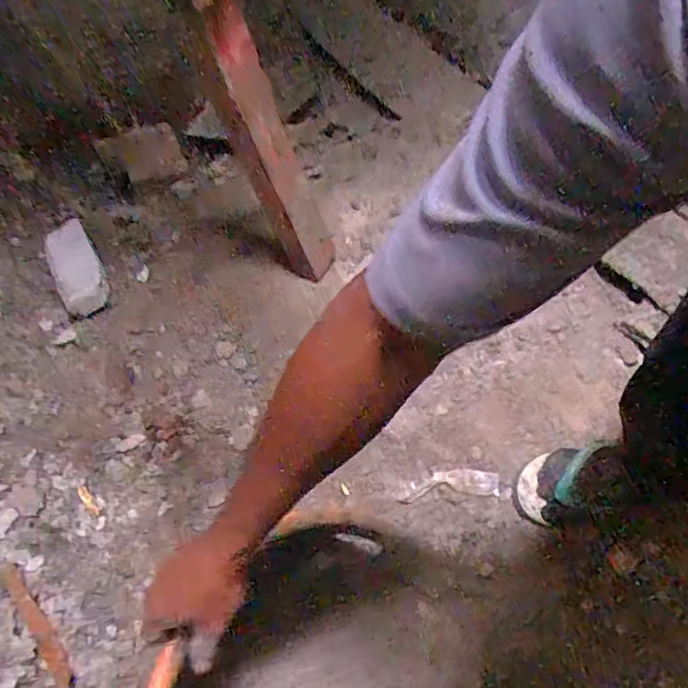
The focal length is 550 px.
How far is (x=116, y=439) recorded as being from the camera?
84.8cm

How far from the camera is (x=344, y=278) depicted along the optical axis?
3.486 feet

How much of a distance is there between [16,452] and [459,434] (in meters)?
0.686

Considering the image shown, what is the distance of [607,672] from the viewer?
71.3 centimetres

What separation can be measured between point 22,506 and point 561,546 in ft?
2.545

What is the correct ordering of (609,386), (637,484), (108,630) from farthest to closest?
(609,386) → (637,484) → (108,630)

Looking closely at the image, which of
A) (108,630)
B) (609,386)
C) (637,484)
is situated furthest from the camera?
(609,386)

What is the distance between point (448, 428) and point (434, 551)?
0.617ft

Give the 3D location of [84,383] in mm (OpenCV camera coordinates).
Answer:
(-426, 65, 905)

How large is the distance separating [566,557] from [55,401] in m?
0.813

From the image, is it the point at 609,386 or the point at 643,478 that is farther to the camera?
the point at 609,386

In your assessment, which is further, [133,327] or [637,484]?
[133,327]

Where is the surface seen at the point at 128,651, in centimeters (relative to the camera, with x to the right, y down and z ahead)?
(-26.7, 38.1, 68.1)

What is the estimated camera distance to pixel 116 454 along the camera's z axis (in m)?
0.835

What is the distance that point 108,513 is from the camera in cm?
78.9

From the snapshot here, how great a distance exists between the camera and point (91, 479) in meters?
0.817

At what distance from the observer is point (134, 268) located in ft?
3.351

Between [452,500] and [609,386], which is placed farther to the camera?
[609,386]

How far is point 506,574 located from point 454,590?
7.9cm

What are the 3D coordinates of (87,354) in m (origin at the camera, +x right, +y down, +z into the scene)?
(-0.440, 0.019, 0.946)

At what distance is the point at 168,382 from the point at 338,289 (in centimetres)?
36.6

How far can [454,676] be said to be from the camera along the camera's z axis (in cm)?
69.5

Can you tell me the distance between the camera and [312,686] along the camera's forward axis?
25.92 inches
